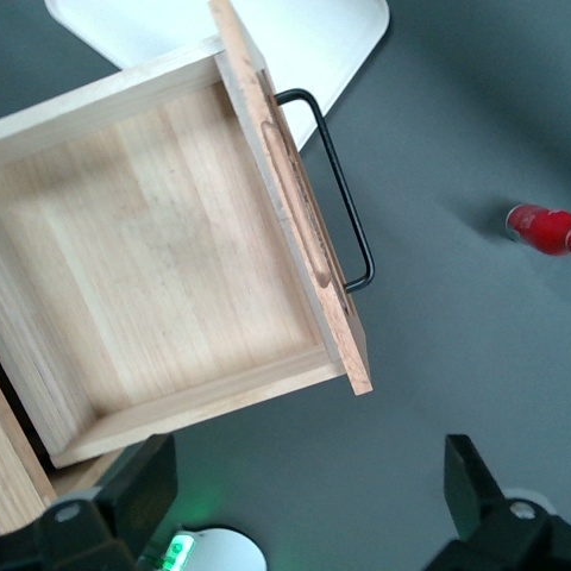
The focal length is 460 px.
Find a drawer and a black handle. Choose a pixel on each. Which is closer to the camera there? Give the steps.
Drawer: at (142, 258), depth ≈ 45.4 cm
Black handle: at (289, 95), depth ≈ 36.2 cm
Compare the depths: 36.2 < 45.4
Closer to the camera: black handle
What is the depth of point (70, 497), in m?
0.100
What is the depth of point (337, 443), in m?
0.721
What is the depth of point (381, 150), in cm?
61.3
